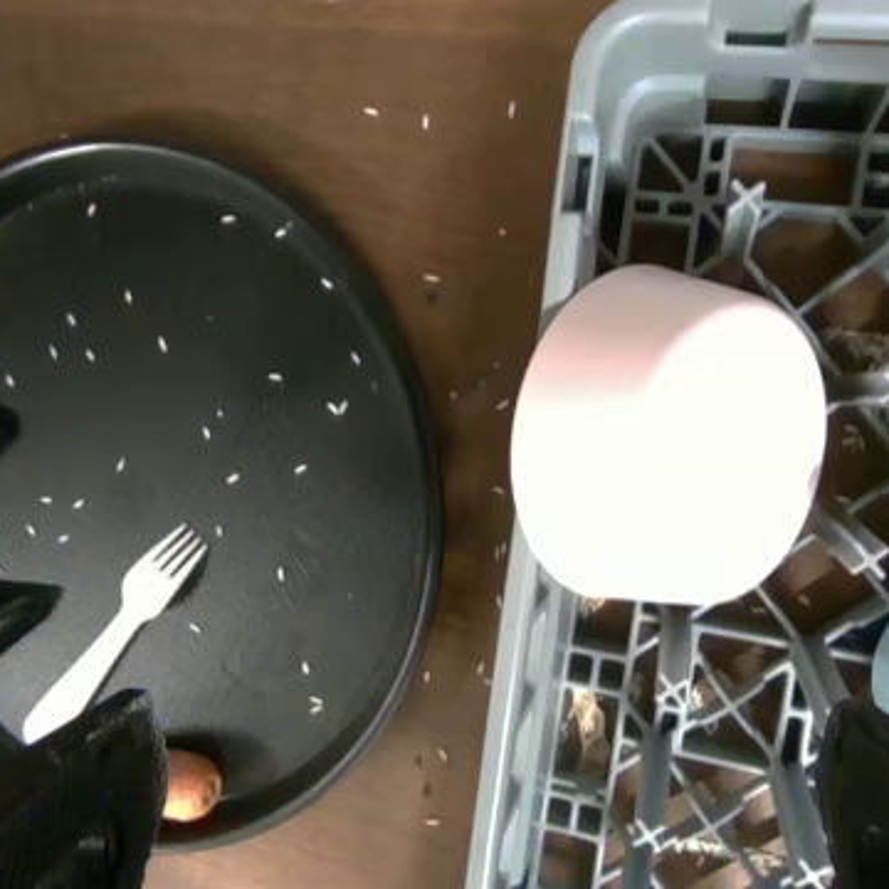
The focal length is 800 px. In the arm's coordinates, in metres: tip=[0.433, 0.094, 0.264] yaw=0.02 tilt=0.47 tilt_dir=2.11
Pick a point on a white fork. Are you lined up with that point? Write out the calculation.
White fork: pixel (154, 579)
Where the gripper would land: (605, 543)
Gap right in the image ≈ -0.238 m
Gap up in the image ≈ -0.043 m
Image right, in the arm's axes = (cos(yaw), sin(yaw)) = (cos(0.02), sin(0.02)) = (1.000, 0.020)
Image up, in the arm's axes = (-sin(yaw), cos(yaw)) = (-0.020, 1.000)
Move = gap right * image right + gap up * image up = -0.238 * (1.000, 0.020) + (-0.043) * (-0.020, 1.000) = (-0.237, -0.048) m
Target = tip + move = (0.433, 0.094) + (-0.237, -0.048) = (0.196, 0.046) m
Distance to move = sqrt((-0.237)^2 + (-0.048)^2) = 0.242 m
Lined up (within 0.02 m)? 0.242 >= 0.02, so no
